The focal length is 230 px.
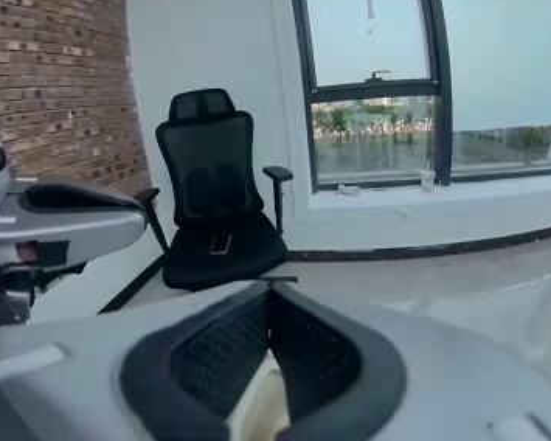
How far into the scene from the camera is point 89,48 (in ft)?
2.858

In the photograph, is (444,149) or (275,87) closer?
(275,87)

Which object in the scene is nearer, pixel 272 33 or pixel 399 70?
pixel 272 33

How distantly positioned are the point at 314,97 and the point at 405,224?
97.7 centimetres

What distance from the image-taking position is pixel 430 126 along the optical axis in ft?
4.342

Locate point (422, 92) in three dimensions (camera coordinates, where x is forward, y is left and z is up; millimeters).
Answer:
(1191, -952, 769)

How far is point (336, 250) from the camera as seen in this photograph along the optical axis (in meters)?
1.493

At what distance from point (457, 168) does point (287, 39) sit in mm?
1419

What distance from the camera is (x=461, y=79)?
110.3 centimetres

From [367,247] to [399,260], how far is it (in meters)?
0.236

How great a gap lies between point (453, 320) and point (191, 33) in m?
2.083

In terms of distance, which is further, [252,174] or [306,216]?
[306,216]

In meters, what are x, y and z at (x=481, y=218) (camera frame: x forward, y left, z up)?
(1.203, -1.280, -0.046)

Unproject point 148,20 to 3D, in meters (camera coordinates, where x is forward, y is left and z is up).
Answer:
(1.034, 0.834, 1.233)

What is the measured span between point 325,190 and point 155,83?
135.4cm

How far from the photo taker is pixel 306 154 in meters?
1.263

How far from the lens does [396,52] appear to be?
3.697 ft

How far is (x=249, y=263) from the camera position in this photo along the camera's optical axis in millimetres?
906

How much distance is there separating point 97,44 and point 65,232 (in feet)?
5.142

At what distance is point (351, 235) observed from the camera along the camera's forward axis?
55.98 inches

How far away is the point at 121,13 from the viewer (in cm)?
98.4
